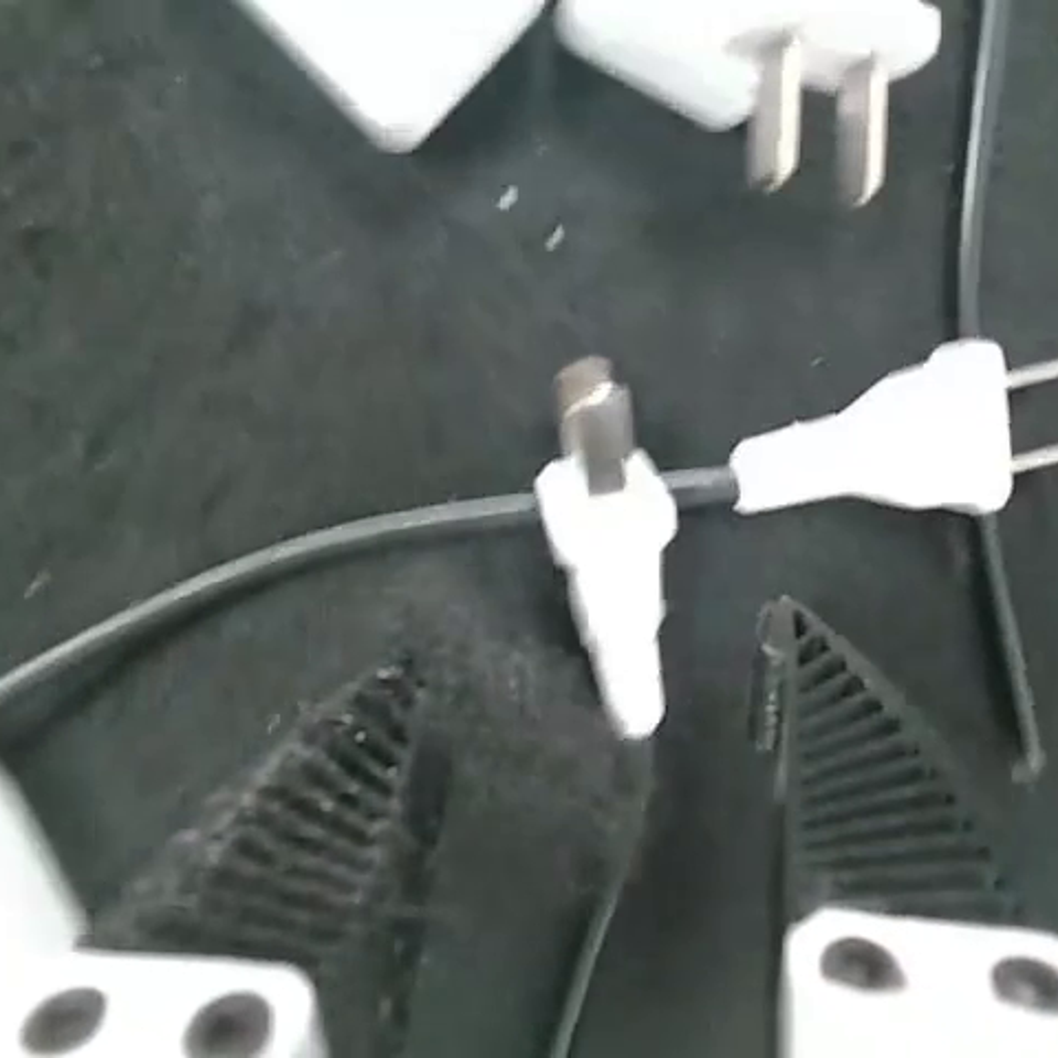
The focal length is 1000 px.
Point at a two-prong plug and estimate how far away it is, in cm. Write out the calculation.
Pixel: (909, 430)
Endpoints: (907, 369), (907, 508)
Apparent span = 508 - 369 = 139 px
Physical span ~ 2.1 cm
Distance from the camera = focal length * physical span / apparent span = 1000 * 2.1 / 139 = 15.1 cm
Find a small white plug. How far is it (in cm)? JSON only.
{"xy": [607, 552], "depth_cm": 13.4}
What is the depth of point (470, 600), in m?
0.15
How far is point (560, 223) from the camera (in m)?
0.14
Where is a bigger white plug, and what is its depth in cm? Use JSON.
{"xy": [765, 56], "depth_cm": 11.6}
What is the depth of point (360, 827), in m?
0.10
